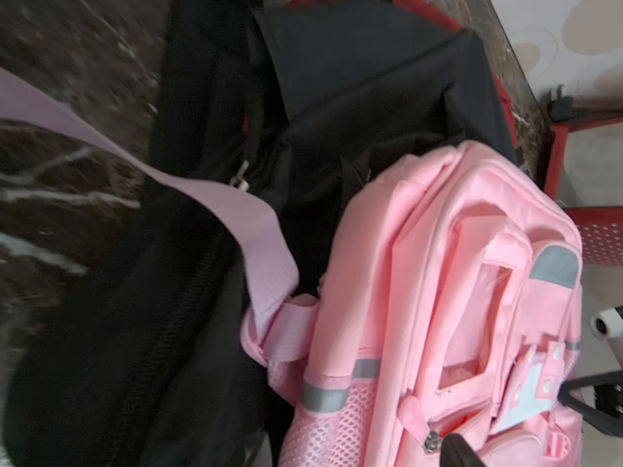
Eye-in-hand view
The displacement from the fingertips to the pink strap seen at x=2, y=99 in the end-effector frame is 146 mm to the left, 91 mm up and 83 mm forward.
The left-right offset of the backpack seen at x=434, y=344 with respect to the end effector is 45 mm to the right.
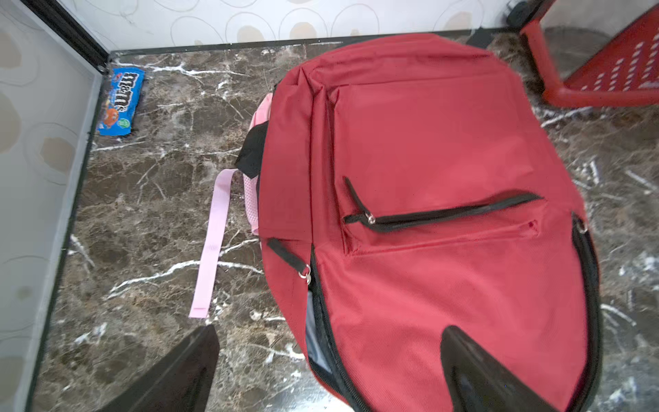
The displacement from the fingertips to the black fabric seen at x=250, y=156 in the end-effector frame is 93 mm to the left, 10 mm up and 215 mm forward.
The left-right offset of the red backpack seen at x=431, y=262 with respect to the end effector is 113 mm to the right.
